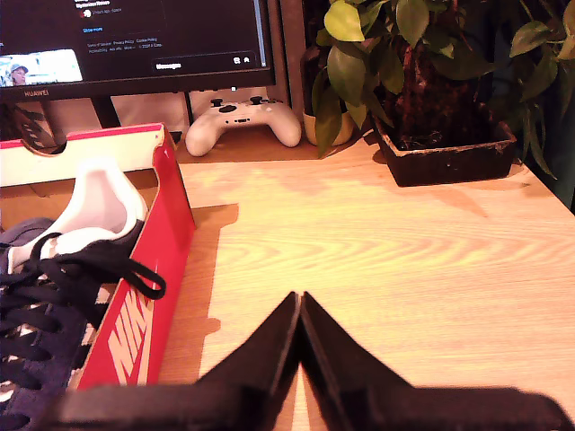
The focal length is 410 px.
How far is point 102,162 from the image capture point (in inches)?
12.97

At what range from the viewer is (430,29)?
0.375 meters

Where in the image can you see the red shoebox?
[157, 269]

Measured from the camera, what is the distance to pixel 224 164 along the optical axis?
53.8 centimetres

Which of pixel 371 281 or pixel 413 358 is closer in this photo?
pixel 413 358

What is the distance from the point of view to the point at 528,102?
43.1 centimetres

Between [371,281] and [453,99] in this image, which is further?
[453,99]

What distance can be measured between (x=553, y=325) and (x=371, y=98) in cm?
27.4

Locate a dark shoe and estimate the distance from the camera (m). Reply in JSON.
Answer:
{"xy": [45, 296], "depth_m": 0.221}

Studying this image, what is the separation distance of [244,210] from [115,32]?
0.227m

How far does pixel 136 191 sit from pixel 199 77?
0.167 metres

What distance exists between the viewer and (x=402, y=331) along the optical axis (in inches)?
11.14

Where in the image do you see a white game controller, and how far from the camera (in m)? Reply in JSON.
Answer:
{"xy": [245, 121], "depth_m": 0.569}

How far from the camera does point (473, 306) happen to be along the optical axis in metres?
0.295

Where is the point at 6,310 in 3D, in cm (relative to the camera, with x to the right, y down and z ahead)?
(-15.3, 5.1, 21.9)

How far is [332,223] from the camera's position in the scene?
400 mm

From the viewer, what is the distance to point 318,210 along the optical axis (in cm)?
42.1

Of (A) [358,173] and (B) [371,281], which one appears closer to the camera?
(B) [371,281]

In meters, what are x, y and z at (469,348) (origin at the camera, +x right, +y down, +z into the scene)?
(0.114, 0.087, 0.267)
